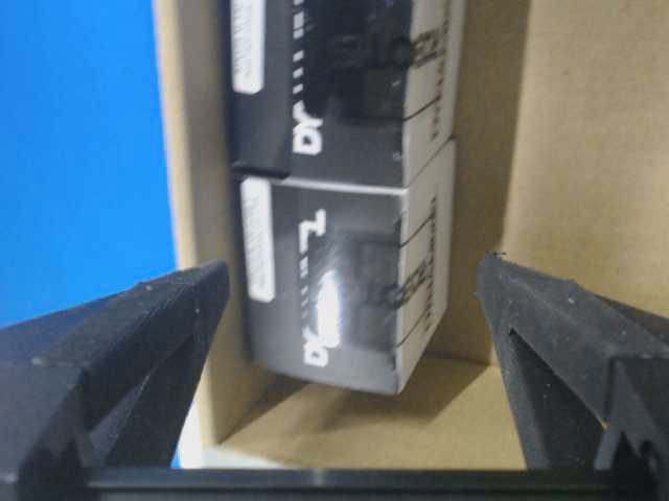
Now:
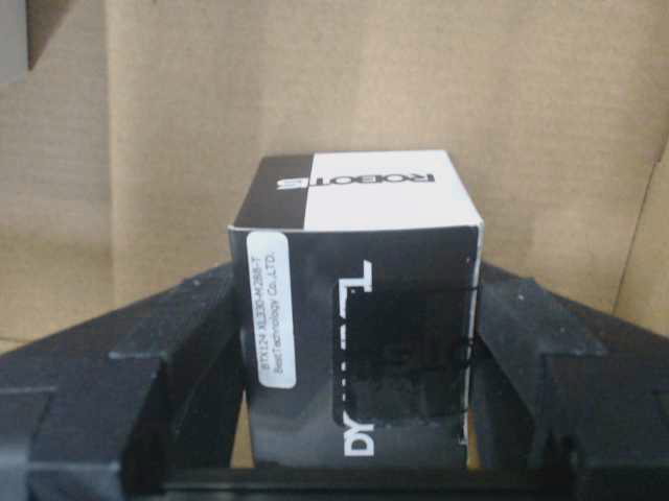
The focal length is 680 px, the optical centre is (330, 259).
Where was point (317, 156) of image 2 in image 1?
out of view
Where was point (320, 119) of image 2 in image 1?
out of view
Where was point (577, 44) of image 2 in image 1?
out of view
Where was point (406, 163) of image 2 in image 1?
out of view
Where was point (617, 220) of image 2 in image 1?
out of view
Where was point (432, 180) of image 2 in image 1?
out of view
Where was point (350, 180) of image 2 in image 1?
out of view
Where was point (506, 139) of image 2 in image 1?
out of view
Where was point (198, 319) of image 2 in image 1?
on the gripper
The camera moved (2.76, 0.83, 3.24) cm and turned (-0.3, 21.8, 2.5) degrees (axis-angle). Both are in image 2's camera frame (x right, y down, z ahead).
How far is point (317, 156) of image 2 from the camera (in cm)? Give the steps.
In image 1: out of view, so can't triangulate
Estimated depth ≈ 16.8 cm
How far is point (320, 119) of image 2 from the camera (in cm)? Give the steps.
In image 1: out of view, so can't triangulate
Estimated depth ≈ 16.8 cm
